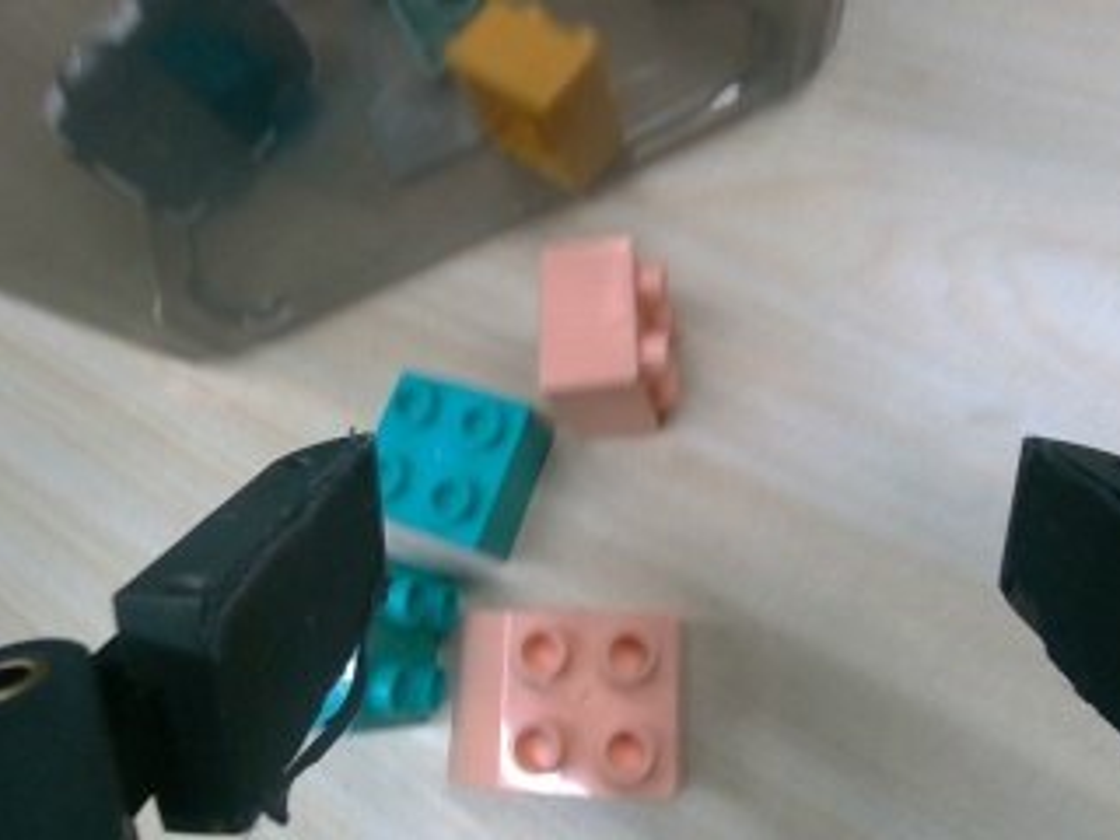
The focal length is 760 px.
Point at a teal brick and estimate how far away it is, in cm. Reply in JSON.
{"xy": [463, 439], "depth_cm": 15.5}
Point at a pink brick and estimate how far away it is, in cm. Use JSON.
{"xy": [568, 708], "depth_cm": 13.6}
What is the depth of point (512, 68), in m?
0.16
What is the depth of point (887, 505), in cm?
15.7
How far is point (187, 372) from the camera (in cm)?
20.1
